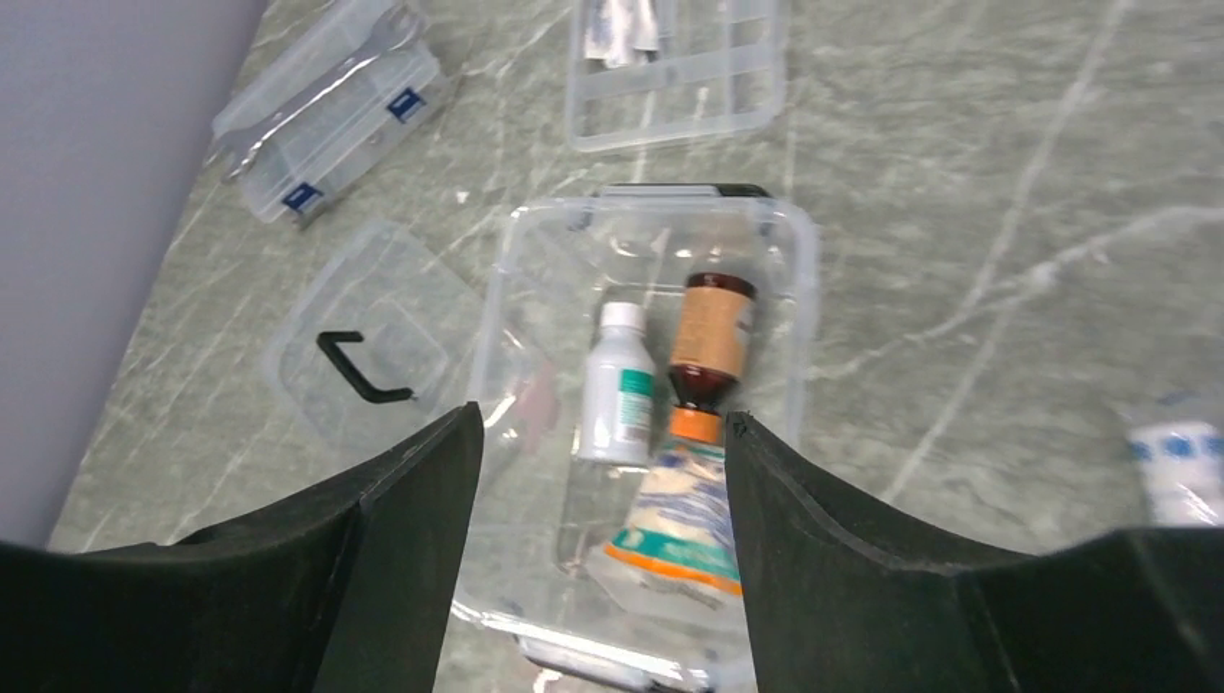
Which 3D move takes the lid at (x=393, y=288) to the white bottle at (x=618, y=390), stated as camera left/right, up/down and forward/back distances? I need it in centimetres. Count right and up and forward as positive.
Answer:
[18.5, -7.4, -13.1]
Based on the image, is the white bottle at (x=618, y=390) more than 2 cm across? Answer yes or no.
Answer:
Yes
